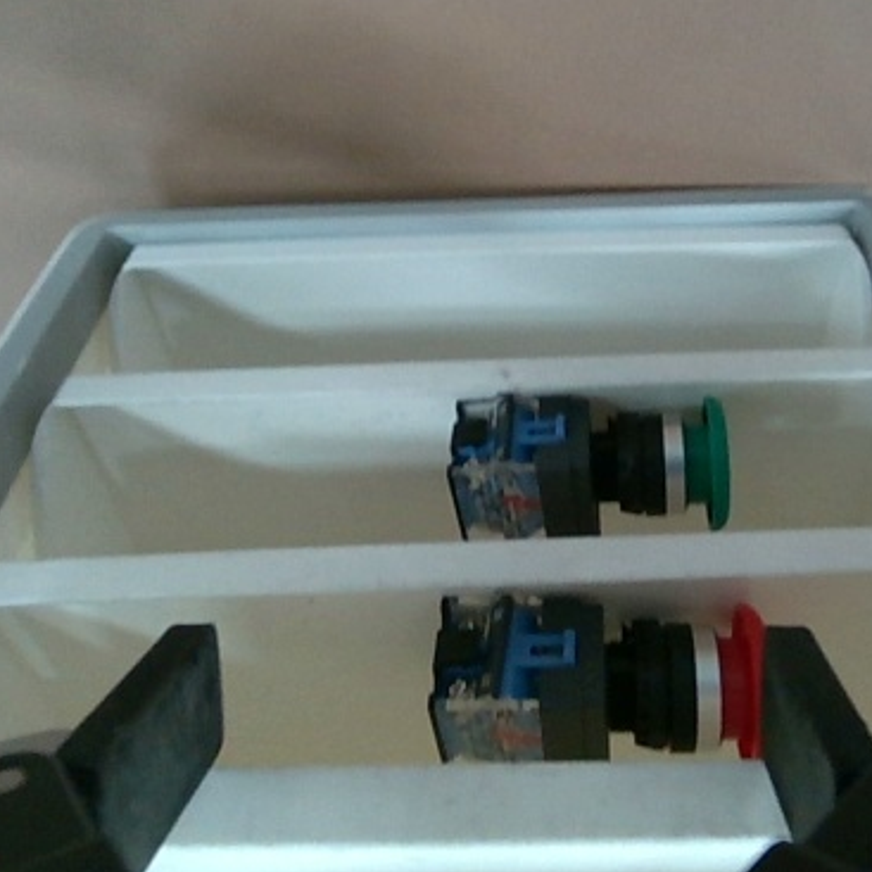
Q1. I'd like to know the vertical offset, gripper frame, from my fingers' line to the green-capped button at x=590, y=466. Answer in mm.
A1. up: 17 millimetres

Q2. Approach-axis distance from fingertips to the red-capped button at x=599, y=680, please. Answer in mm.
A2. 42 millimetres

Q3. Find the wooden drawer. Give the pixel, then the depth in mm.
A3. I don't see a wooden drawer.

